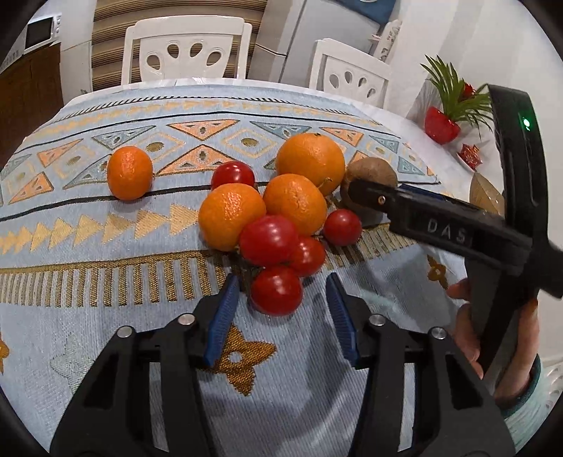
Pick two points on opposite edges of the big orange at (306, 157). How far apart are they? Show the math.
Actual size ≈ 5.5 cm
Edges: (281, 146), (344, 175)
Size in the image = √((344 − 281)² + (175 − 146)²) = 69 px
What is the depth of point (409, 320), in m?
0.136
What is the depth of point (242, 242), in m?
0.108
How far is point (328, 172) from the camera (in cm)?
15.9
